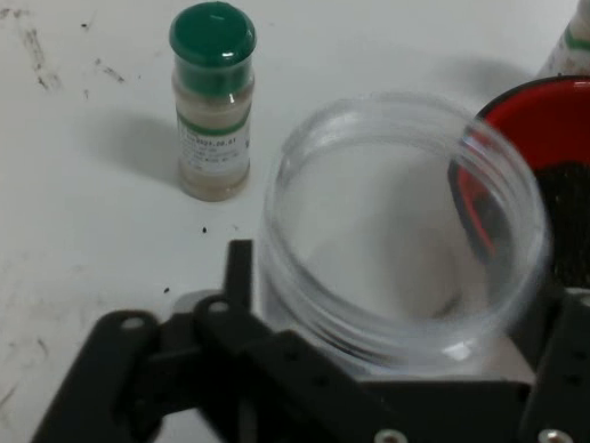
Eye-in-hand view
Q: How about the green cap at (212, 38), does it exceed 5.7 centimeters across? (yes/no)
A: No.
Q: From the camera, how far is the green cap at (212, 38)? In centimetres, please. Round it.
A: 29
